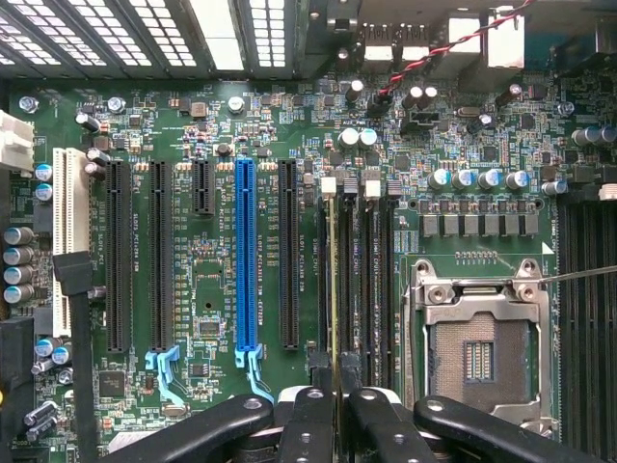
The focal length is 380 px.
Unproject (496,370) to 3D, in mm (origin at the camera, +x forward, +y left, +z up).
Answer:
(191, -96, -68)

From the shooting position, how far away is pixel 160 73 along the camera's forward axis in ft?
0.598

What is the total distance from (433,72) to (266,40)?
0.085 metres

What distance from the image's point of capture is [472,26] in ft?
0.548

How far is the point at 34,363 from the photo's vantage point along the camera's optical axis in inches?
7.08

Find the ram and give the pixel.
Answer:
(334, 289)

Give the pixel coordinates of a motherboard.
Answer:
[193, 145]

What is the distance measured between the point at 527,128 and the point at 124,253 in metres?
0.213

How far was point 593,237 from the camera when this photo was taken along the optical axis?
19.4 centimetres

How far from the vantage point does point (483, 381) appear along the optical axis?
0.624 feet

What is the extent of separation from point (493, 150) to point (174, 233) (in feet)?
0.548

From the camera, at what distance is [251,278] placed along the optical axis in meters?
0.180

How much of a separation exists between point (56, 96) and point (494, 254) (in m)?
0.233

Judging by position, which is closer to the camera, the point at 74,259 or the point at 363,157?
the point at 74,259

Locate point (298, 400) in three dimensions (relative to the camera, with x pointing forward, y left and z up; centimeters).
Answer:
(10.7, 0.3, -4.7)

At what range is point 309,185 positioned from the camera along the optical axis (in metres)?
0.190

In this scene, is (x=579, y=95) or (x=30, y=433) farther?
(x=579, y=95)

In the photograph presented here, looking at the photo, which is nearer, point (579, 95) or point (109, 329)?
point (109, 329)

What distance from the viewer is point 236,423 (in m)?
0.091
